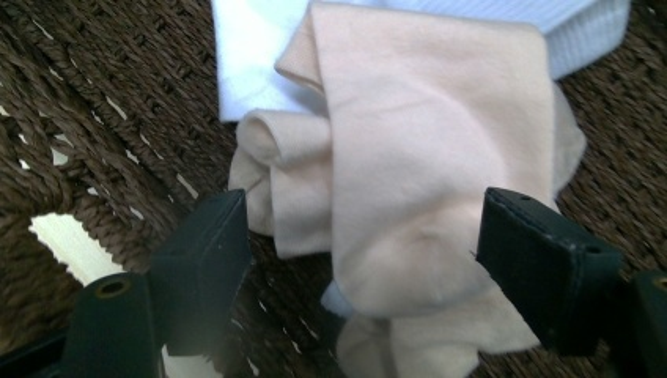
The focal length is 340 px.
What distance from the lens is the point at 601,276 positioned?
64 mm

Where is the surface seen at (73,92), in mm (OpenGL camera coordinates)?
(-130, 49, -170)

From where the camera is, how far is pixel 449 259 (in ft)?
0.386

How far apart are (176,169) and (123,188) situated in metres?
0.045

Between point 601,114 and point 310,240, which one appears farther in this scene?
point 601,114

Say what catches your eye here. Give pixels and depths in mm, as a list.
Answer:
- white cloth (252, 54): 156 mm
- beige cloth (409, 181): 124 mm

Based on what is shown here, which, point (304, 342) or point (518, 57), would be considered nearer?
point (518, 57)

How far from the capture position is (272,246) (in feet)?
0.577

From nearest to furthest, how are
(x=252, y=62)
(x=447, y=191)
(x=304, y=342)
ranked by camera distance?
1. (x=447, y=191)
2. (x=252, y=62)
3. (x=304, y=342)

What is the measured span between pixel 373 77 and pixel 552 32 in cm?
8.9

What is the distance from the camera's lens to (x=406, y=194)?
12.4 cm

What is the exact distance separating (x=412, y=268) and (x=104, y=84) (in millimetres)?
171

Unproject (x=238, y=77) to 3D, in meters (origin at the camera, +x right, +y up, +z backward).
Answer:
(-0.042, 0.051, -0.154)

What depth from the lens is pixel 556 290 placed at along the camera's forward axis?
69 millimetres

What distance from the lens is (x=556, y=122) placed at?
14.0cm

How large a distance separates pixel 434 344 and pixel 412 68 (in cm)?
11.4

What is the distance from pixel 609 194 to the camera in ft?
0.570

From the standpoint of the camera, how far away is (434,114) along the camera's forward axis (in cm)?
12.9
